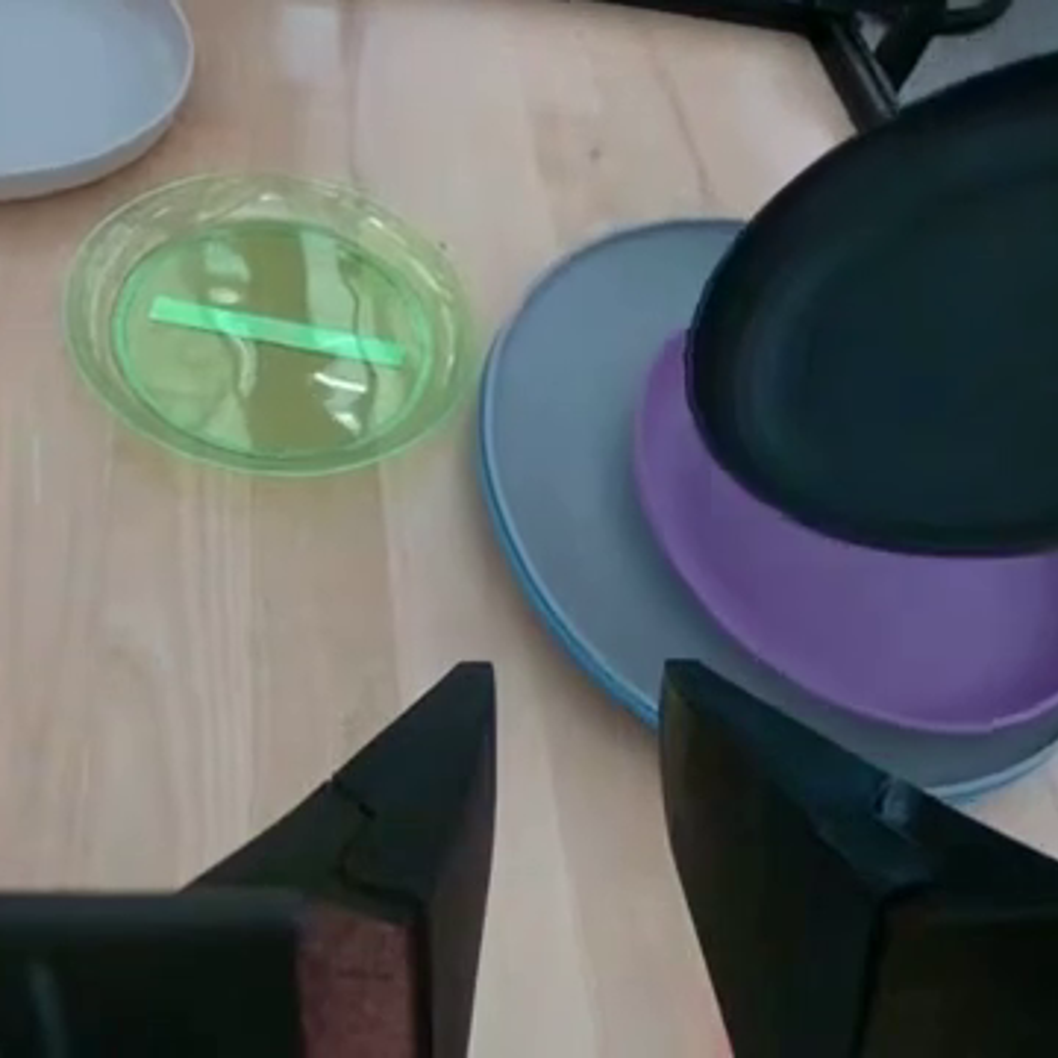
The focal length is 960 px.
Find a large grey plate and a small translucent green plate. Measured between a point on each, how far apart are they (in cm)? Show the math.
Large grey plate: at (609, 304), depth: about 40.8 cm
Small translucent green plate: at (271, 339), depth: about 37.4 cm
Offset across the image: about 13.9 cm
Depth offset = 40.8 - 37.4 = 3.4 cm
Total distance = sqrt(offset across the image^2 + depth offset^2) = sqrt(13.9^2 + 3.4^2) = 14.3 cm
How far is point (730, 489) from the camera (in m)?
0.37
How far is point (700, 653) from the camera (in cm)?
32.7
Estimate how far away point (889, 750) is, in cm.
32.1
